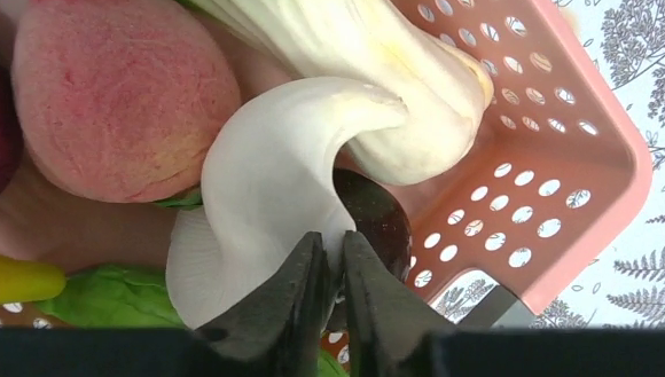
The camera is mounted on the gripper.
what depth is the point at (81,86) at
It's about 136 millimetres away.

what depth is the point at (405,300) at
It's about 92 millimetres away.

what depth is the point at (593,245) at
It's about 164 millimetres away.

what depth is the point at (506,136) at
It's about 223 millimetres away.

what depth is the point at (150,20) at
It's about 143 millimetres away.

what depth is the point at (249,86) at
It's about 204 millimetres away.

